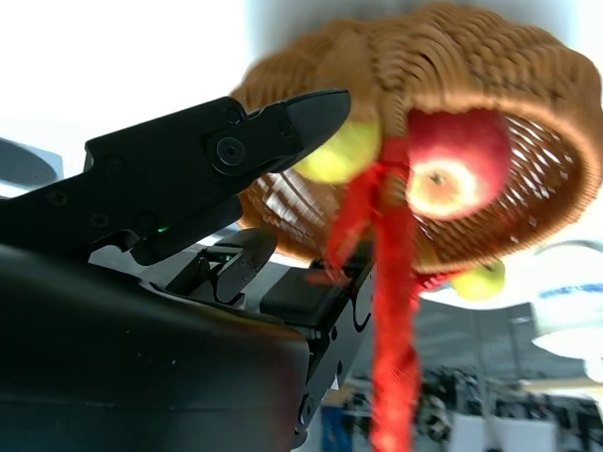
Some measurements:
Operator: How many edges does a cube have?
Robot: Twelve
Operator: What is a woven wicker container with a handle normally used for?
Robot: It is normally used for holding and carrying things such as fruit.
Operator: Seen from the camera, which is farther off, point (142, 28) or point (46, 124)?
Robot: For point (142, 28) versus point (46, 124), the deeper object is point (46, 124).
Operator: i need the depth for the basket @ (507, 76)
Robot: From the lens, the basket @ (507, 76) is about 14.1 cm away.
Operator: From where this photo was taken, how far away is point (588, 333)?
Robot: Point (588, 333) has a depth from the camera of 34.3 cm.
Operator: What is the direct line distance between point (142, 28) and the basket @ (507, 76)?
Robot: The distance of point (142, 28) from the basket @ (507, 76) is about 19.8 cm.
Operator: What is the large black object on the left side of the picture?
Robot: A robotic gripper
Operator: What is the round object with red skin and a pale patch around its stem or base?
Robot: It is a red apple.
